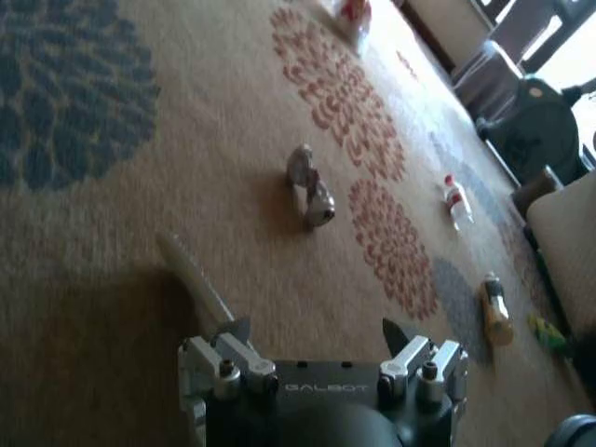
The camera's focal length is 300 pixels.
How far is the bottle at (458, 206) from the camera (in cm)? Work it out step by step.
Actual span ≈ 19.1 cm
Opposite edges: (447, 175), (465, 224)
Span in pixels = √((465 - 447)² + (224 - 175)²) = 52 px
Distance = focal length × actual span / span in pixels = 300 × 19.1 / 52 = 110.2 cm
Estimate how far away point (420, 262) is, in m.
0.768
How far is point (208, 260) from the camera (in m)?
0.391
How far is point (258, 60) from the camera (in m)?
0.714
